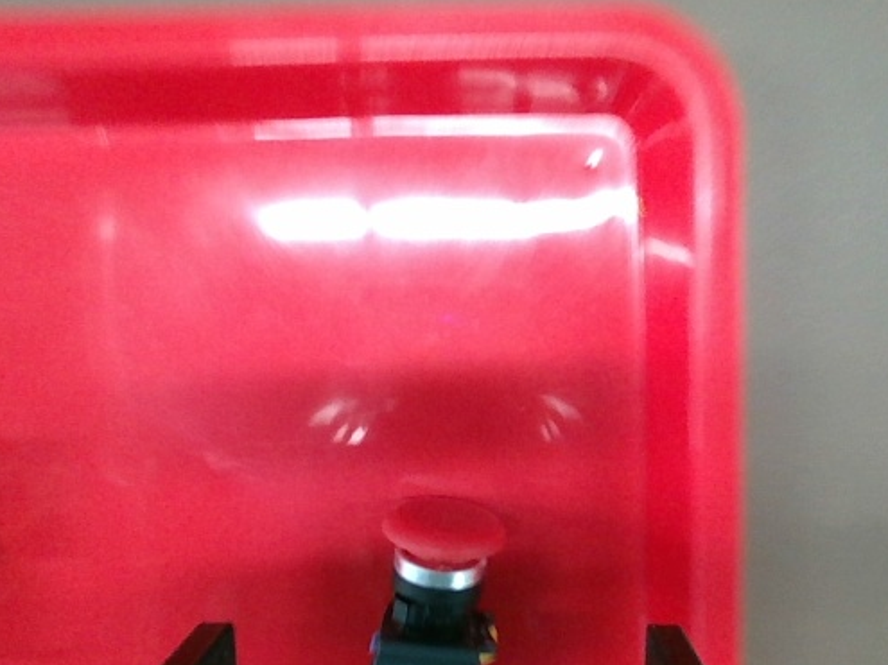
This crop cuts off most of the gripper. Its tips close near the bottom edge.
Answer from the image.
the red tray @ (266, 388) left or right of hand = Left.
gripper tip distance to the red button @ (435, 630) = 4.8 cm.
the red tray @ (266, 388) vertical offset from gripper line, tool frame = Up by 5.3 cm.
